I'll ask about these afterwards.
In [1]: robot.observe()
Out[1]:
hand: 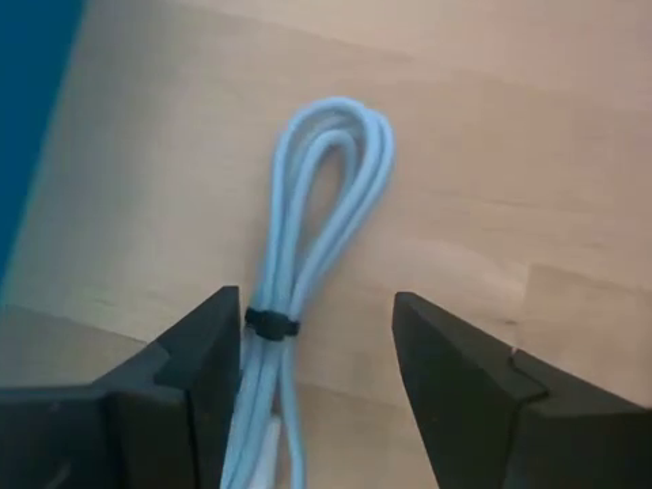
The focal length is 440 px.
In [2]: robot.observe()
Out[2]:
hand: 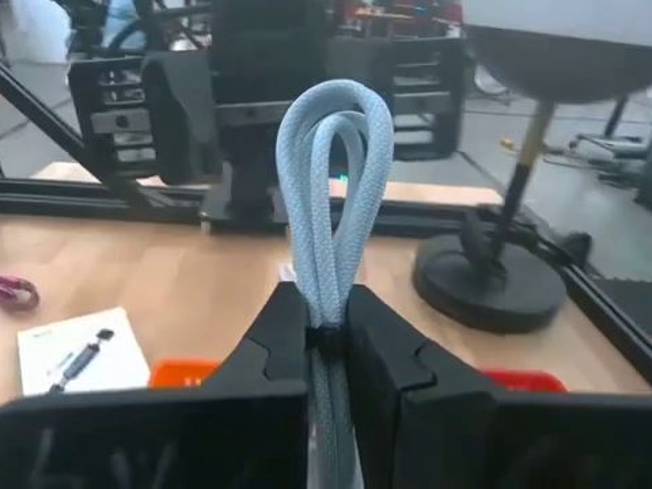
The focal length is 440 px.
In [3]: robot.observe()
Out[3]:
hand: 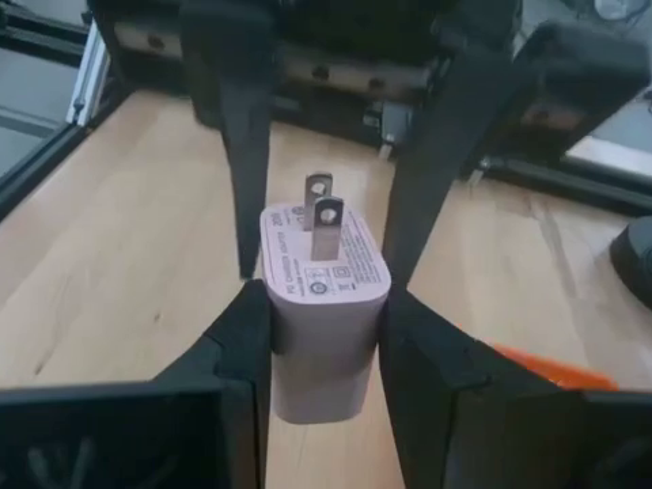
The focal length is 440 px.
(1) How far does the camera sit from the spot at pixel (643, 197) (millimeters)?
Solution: 551 mm.
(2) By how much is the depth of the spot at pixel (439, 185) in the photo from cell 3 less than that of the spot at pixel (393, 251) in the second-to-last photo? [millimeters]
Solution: 415 mm.
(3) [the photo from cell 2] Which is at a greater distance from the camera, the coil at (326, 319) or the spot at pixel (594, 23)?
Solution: The spot at pixel (594, 23).
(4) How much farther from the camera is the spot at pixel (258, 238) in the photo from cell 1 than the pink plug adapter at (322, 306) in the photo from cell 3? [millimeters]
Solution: 29 mm.
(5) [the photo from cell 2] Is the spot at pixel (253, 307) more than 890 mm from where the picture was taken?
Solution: No.
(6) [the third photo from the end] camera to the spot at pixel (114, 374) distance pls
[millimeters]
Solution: 62 mm.
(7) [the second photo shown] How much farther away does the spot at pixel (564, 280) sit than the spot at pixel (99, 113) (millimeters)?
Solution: 315 mm.
